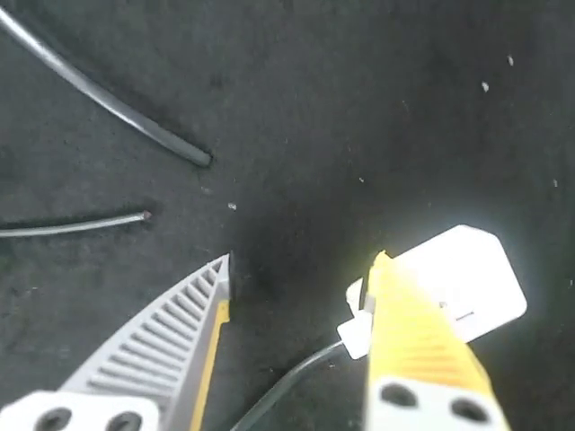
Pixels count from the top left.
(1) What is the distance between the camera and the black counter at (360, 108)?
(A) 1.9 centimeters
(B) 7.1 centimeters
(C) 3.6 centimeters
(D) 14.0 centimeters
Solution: (D)
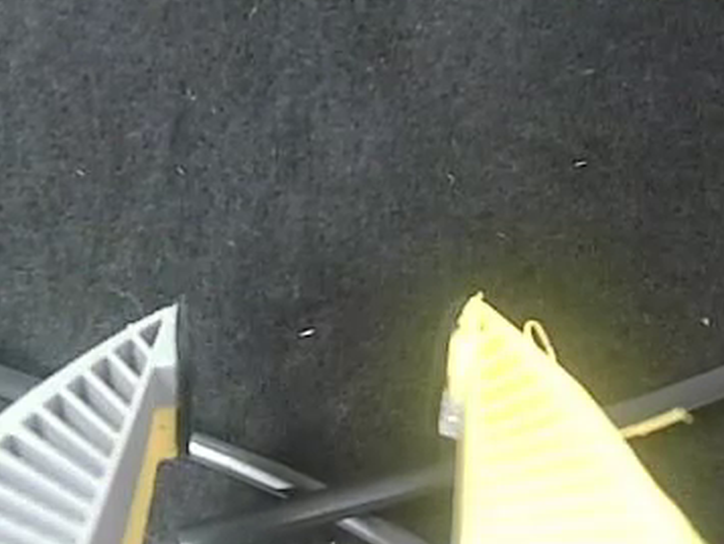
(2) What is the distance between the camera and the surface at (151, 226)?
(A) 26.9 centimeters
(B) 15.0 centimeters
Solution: (B)
